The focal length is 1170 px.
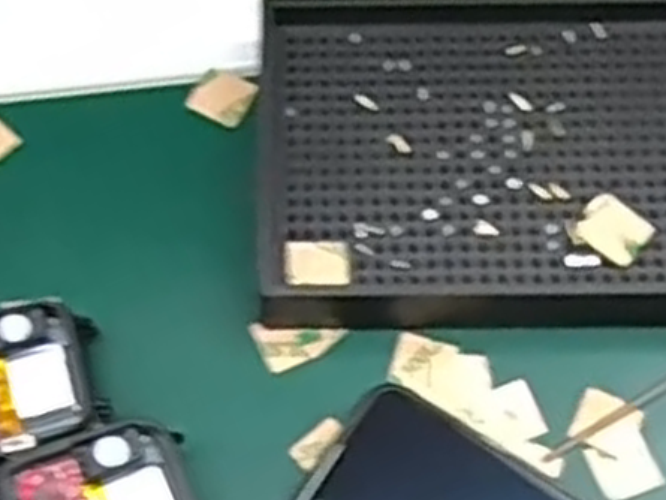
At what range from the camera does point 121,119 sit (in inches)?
13.42

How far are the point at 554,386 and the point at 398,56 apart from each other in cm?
10.1

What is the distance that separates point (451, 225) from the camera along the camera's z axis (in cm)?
31.4

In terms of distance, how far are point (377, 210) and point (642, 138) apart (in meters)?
0.08

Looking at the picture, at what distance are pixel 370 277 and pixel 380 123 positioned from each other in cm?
4.6

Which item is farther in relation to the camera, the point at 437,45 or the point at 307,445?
the point at 437,45

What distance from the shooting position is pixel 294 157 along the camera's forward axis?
322mm

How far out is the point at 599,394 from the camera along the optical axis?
1.020 feet

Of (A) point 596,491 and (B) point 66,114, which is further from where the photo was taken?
(B) point 66,114

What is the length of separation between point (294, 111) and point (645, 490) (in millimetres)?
138

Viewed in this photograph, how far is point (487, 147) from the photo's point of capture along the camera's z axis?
0.32 m

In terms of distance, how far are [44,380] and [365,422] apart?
82 mm

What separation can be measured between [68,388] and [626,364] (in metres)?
0.15

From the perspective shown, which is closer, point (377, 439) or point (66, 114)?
point (377, 439)

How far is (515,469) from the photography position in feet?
0.96

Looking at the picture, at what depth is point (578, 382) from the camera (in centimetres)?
31.3

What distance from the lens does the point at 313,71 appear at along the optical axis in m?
0.33

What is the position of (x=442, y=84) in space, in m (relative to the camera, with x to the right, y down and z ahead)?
(0.030, -0.045, 0.332)

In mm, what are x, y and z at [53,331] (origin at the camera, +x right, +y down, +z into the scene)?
(-72, 21, 297)

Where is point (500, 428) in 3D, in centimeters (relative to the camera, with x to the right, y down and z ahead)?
(4.4, 4.7, 30.6)

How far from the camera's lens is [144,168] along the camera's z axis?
0.34 meters
